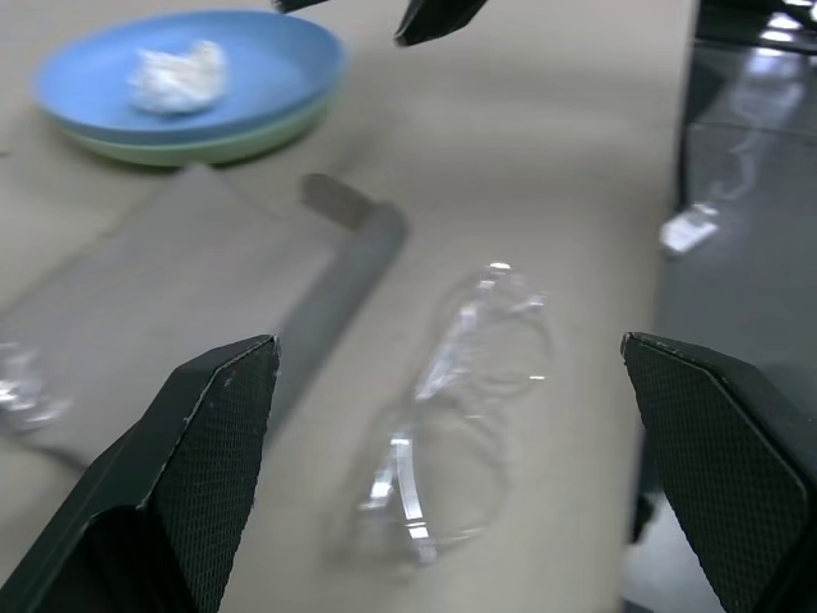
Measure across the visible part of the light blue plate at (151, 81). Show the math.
Real span ≈ 18.7 cm
Edges: (38, 96), (344, 58)
Apparent span = sqrt((344 - 38)^2 + (96 - 58)^2) = 308 px
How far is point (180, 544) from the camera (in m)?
0.061
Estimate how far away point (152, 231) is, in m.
0.235
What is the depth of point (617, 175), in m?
0.302
